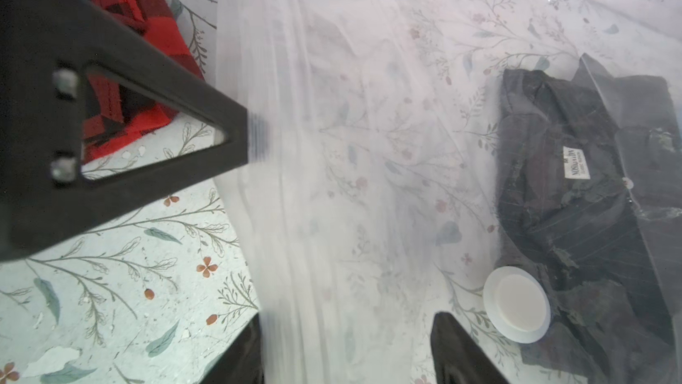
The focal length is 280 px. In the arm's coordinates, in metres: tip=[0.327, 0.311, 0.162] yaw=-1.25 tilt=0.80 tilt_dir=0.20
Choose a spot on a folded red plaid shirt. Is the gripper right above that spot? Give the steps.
Folded red plaid shirt: at (130, 4)
Where the gripper would land: (333, 298)
Offset right in the image ≈ -0.187 m
Offset up in the image ≈ 0.223 m
Image right, in the arm's axes = (cos(yaw), sin(yaw)) = (cos(-1.25), sin(-1.25)) = (0.315, -0.949)
Image up, in the arm's axes = (-sin(yaw), cos(yaw)) = (0.949, 0.315)
Move = offset right × image right + offset up × image up = -0.187 × (0.315, -0.949) + 0.223 × (0.949, 0.315) = (0.153, 0.248) m
Goal = tip + move = (0.327, 0.311) + (0.153, 0.248) = (0.480, 0.559) m
Length of the move = √(0.153² + 0.248²) = 0.291 m
Lined up (within 0.02 m)? 0.291 ≥ 0.02, so no
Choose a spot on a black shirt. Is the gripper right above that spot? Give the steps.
Black shirt: at (597, 207)
Where the gripper would land: (333, 298)
Offset right in the image ≈ 0.251 m
Offset up in the image ≈ 0.077 m
Image right, in the arm's axes = (cos(yaw), sin(yaw)) = (cos(-1.25), sin(-1.25)) = (0.315, -0.949)
Image up, in the arm's axes = (-sin(yaw), cos(yaw)) = (0.949, 0.315)
Move = offset right × image right + offset up × image up = 0.251 × (0.315, -0.949) + 0.077 × (0.949, 0.315) = (0.152, -0.214) m
Goal = tip + move = (0.327, 0.311) + (0.152, -0.214) = (0.479, 0.097) m
Length of the move = √(0.152² + (-0.214)²) = 0.262 m
Lined up (within 0.02 m)? 0.262 ≥ 0.02, so no
